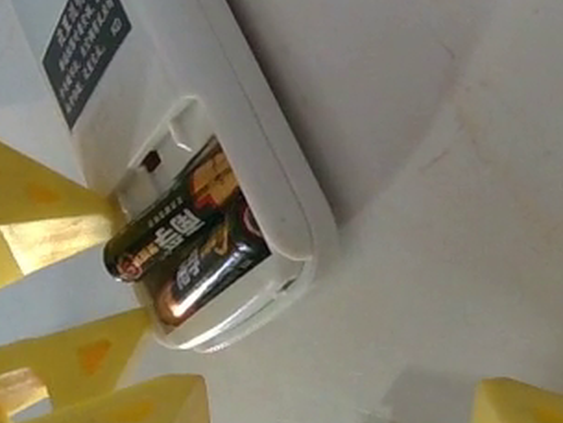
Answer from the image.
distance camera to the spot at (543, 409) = 8.1 centimeters.
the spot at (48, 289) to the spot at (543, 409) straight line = 18.8 centimeters.
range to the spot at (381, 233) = 11.5 centimeters.
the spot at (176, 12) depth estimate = 11.7 centimeters.
